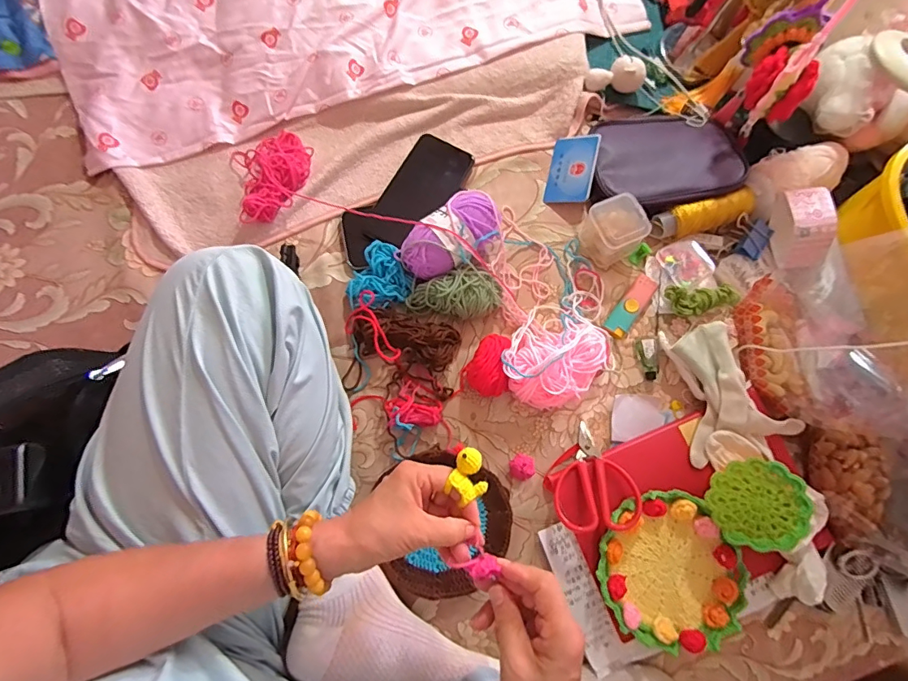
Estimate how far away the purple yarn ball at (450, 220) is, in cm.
51.2
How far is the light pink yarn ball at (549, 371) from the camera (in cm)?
49.4
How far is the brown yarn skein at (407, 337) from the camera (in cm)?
50.4
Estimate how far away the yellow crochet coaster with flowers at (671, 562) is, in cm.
46.1
